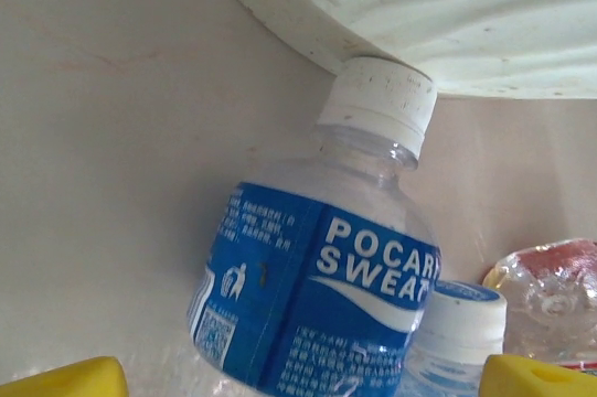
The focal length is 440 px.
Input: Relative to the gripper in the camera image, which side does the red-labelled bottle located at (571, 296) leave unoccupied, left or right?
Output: Left
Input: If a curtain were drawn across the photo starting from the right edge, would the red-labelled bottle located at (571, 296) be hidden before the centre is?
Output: Yes
